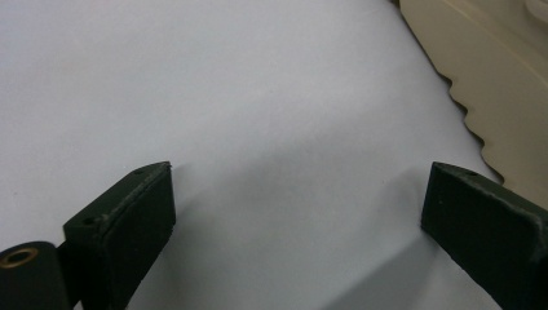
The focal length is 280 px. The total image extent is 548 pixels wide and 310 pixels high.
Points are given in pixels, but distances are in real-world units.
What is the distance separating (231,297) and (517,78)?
122 millimetres

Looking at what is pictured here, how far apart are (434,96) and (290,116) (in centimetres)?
6.7

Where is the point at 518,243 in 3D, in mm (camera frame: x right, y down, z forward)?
(54, 19, 61)

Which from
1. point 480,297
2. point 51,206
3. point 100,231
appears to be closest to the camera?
point 100,231

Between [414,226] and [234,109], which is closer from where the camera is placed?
[414,226]

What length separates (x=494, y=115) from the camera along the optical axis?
0.105 m

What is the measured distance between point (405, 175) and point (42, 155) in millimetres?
151

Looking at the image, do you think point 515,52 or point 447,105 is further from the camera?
point 447,105

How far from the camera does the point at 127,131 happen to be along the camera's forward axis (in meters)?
0.123

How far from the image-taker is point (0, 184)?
11.3 centimetres

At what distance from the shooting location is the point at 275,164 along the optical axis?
11.5cm

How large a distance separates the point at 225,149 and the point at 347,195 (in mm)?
53

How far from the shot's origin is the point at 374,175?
11.2 cm

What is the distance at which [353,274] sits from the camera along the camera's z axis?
9.7cm

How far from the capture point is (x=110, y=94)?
0.131 metres

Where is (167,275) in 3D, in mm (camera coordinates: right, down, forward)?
(-33, 37, 86)

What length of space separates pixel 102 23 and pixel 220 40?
0.068m

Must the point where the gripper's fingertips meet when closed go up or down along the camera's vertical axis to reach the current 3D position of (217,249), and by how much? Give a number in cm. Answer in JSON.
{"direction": "down", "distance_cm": 2.7}

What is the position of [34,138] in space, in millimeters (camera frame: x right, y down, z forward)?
(-105, -7, 122)

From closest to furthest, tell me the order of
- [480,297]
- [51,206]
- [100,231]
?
[100,231]
[480,297]
[51,206]

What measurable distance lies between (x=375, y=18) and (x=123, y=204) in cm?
15.1

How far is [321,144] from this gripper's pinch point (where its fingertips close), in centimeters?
1.7

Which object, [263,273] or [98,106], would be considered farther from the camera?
[98,106]

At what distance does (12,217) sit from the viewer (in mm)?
108

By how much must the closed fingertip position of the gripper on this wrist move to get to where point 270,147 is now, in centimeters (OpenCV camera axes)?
(-1.1, -1.1, 0.4)

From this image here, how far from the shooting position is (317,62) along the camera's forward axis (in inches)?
5.41

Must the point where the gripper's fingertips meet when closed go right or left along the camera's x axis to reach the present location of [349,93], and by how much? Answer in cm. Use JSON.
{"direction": "right", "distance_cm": 2.5}
